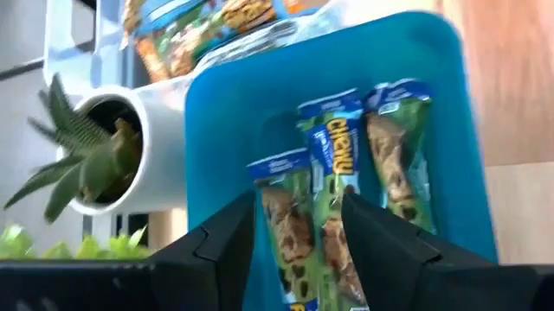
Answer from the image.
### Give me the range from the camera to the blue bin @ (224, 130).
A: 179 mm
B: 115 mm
A

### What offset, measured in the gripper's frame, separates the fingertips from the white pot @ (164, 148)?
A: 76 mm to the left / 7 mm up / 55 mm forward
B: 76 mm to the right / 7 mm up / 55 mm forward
A

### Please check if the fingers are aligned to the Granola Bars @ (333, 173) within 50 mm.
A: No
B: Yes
B

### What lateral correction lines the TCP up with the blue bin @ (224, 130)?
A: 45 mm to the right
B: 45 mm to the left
B

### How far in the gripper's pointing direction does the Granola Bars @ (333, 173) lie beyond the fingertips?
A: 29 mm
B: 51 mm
B

